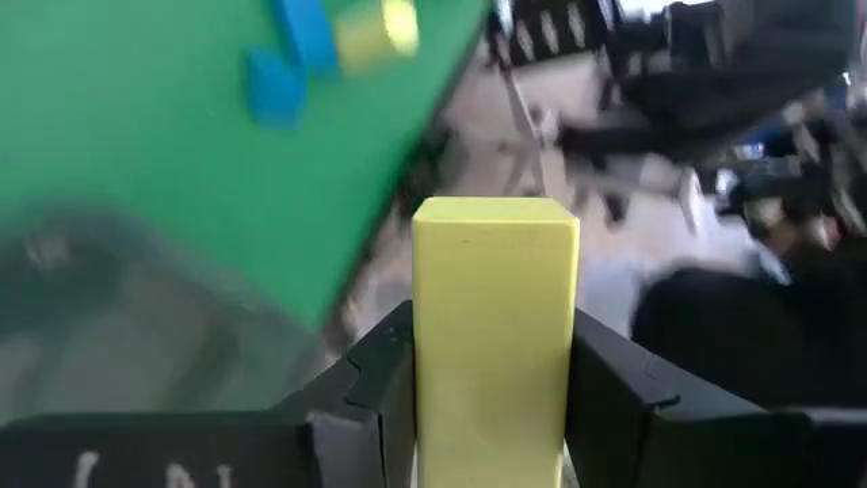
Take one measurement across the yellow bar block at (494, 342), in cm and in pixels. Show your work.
True span: about 2.9 cm
Edges: (415, 342), (571, 342)
Span in pixels = 571 - 415 = 156 px
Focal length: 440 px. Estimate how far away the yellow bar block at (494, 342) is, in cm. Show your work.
Depth = focal length * true span / span in pixels = 440 * 2.9 / 156 = 8.2 cm
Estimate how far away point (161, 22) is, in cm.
23.7
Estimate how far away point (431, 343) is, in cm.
8.2
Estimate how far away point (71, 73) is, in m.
0.21
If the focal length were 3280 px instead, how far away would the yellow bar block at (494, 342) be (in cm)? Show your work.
Depth = focal length * true span / span in pixels = 3280 * 2.9 / 156 = 61.0 cm
